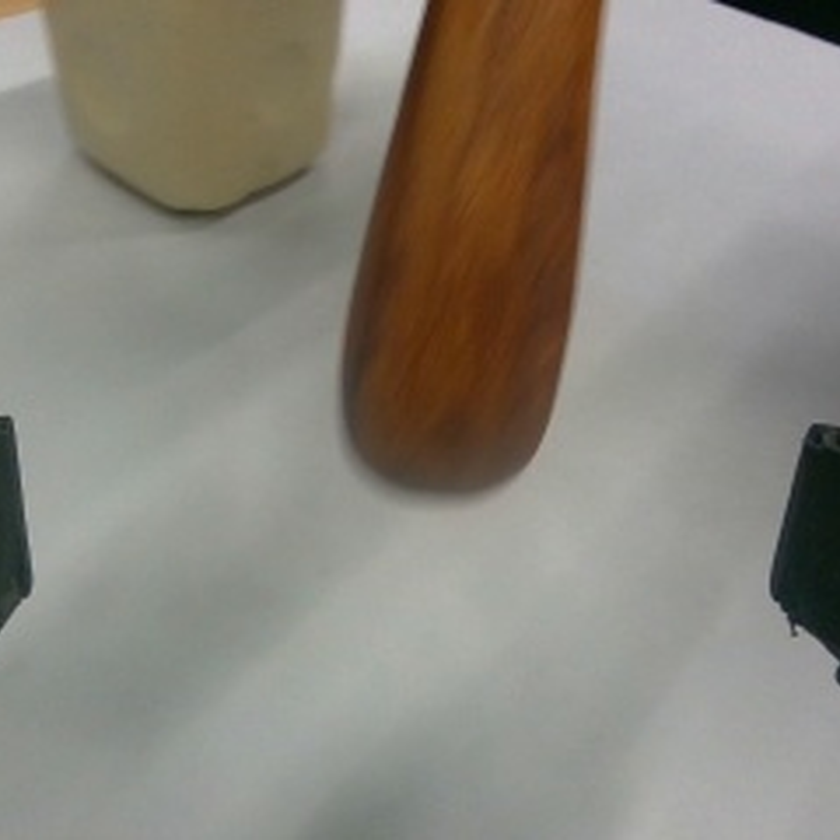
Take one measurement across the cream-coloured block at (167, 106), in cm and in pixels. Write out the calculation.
Actual size ~ 9.6 cm
Edge pixels: (64, 106), (330, 106)
Apparent size = 330 - 64 = 266 px
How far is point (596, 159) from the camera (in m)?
0.33
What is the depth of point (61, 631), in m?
0.18
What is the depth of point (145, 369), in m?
0.23
